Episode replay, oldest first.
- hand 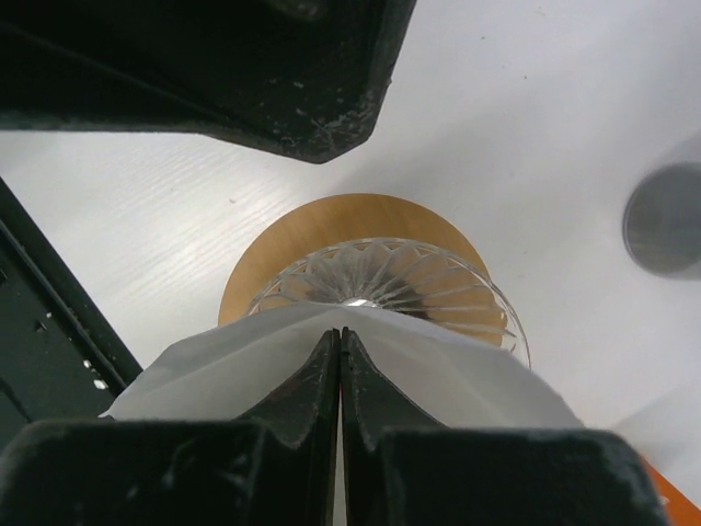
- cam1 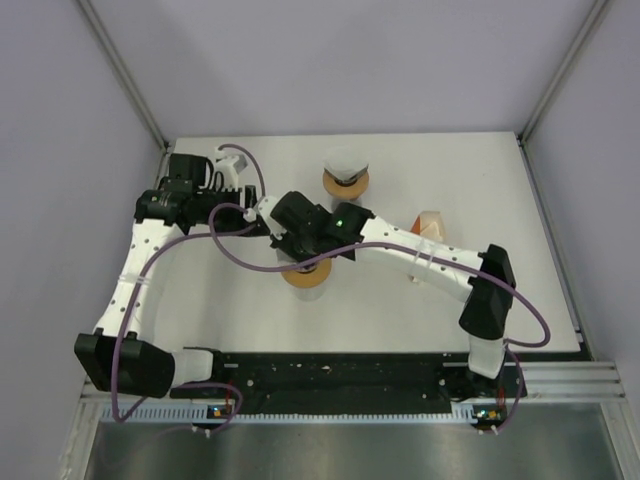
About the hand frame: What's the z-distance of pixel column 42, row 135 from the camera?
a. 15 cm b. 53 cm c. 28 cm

c

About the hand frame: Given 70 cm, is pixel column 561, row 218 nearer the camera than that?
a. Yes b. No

a

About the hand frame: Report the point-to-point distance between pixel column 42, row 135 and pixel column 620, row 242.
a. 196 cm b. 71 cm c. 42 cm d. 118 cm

c

